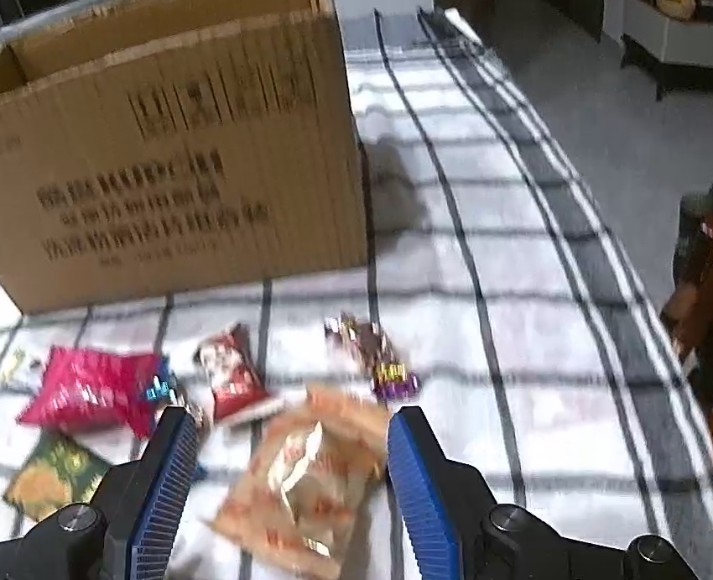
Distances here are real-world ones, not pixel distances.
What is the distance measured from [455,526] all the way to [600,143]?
6.223 ft

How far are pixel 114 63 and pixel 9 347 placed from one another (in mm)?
208

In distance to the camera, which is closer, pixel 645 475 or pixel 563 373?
pixel 645 475

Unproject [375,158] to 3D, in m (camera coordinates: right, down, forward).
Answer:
(0.015, -0.098, 0.377)

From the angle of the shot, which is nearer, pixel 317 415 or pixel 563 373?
pixel 317 415

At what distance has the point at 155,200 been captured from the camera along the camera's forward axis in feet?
0.798

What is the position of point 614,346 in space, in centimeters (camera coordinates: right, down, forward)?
(13.4, 2.9, 24.4)

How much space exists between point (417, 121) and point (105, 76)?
0.278m

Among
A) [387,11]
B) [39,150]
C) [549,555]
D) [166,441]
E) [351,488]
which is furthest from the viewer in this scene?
[387,11]

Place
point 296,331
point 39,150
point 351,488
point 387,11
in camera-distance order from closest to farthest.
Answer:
point 351,488
point 39,150
point 296,331
point 387,11

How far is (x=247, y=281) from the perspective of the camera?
0.971 ft

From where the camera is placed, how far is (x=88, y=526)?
6.9cm

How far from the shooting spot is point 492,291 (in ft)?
0.912

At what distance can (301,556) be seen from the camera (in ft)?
0.553

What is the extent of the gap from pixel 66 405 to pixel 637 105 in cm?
225.5

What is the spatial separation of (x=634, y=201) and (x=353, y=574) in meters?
1.585

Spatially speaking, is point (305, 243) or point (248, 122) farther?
point (305, 243)

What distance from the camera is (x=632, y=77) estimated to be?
2.034 m

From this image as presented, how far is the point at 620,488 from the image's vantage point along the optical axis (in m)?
0.194

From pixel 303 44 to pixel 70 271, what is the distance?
0.620 feet

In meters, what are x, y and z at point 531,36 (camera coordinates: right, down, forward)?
(0.971, -1.332, 2.423)

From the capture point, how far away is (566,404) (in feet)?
0.742

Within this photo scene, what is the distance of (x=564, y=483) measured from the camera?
7.86 inches
